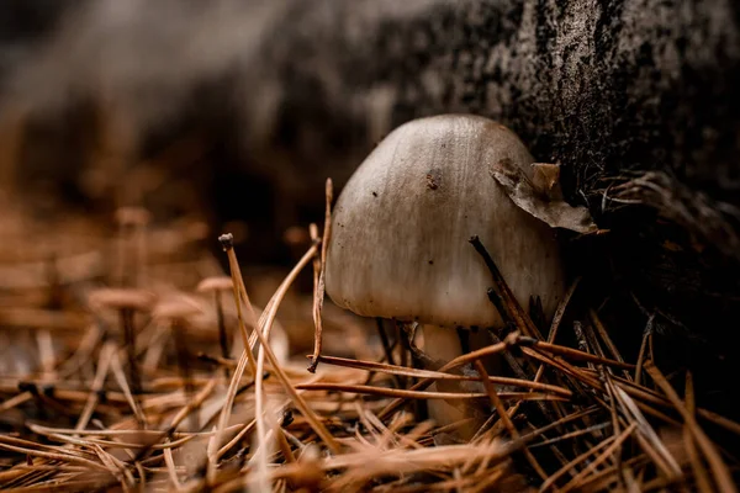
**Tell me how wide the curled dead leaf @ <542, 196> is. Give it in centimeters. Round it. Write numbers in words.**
one centimetre

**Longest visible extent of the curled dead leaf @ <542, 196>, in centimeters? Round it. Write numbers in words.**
three centimetres

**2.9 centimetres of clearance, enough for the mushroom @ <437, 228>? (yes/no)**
no

